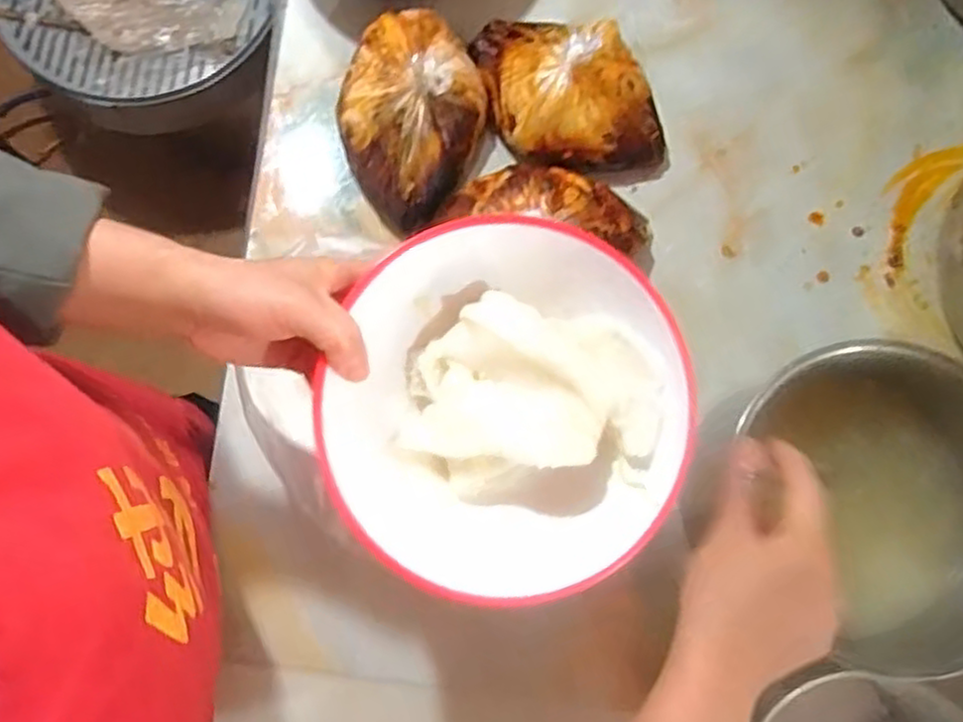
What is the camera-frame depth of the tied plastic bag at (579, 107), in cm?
59.4
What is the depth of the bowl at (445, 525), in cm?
40.0
